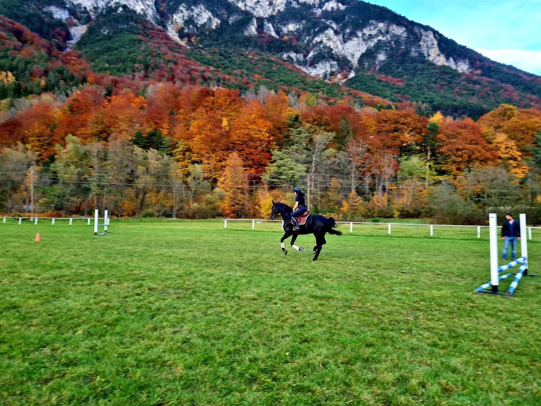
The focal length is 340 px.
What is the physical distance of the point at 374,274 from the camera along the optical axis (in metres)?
10.1

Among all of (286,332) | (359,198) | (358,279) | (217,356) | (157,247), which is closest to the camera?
(217,356)

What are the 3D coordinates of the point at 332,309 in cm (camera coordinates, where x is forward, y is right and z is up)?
(655, 121, -208)

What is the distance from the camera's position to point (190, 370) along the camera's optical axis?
4105 mm

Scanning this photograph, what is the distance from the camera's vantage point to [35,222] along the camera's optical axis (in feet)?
114

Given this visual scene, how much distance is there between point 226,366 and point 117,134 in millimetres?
63460

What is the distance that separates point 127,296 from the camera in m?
6.99

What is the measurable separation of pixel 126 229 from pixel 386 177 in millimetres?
41528

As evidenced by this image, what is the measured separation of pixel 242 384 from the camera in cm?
383

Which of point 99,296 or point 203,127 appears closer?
point 99,296

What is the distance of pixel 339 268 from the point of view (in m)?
11.0

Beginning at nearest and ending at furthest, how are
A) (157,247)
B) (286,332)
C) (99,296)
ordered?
(286,332) < (99,296) < (157,247)

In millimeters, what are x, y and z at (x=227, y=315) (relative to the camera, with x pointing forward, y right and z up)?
(6062, -768, -2021)

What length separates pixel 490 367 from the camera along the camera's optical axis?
436 cm

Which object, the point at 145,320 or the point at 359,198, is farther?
the point at 359,198

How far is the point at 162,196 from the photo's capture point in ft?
174

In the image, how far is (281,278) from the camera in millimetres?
9148

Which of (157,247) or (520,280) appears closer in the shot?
(520,280)

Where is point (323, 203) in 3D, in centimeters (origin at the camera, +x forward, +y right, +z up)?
(5106, 798, -10)

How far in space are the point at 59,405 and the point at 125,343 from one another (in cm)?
142

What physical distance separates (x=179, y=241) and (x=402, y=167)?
156 ft

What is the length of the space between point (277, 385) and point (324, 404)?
1.94 feet

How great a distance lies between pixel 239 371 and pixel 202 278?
16.4 feet
